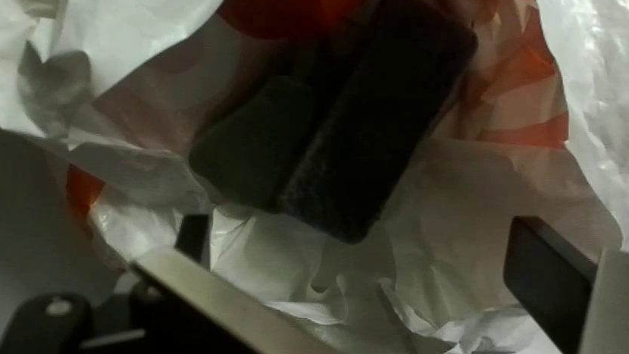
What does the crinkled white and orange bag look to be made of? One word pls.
Plastic

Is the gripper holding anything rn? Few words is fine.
Nothing, jaws are open

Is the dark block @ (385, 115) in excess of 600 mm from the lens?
No

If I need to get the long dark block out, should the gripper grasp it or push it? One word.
Grasp

